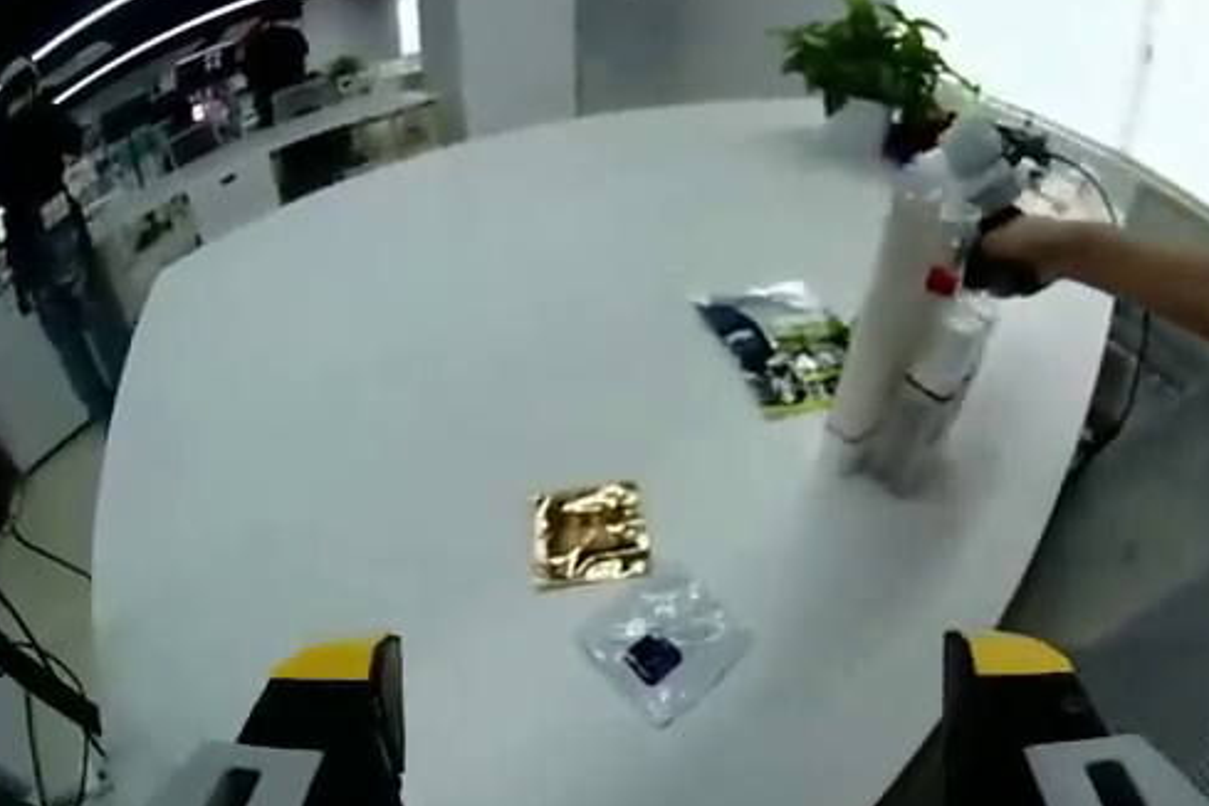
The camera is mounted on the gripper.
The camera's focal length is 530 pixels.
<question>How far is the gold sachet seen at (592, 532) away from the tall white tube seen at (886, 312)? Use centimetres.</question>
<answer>19.3 centimetres</answer>
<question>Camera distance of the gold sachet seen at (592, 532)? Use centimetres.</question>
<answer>28.4 centimetres</answer>
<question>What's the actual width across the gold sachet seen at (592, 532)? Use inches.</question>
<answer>2.5 inches</answer>
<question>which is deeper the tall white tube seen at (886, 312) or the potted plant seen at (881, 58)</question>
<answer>The potted plant</answer>
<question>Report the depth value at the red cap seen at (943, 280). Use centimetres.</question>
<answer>25.2 centimetres</answer>
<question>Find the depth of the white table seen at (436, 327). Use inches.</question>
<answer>16.9 inches</answer>
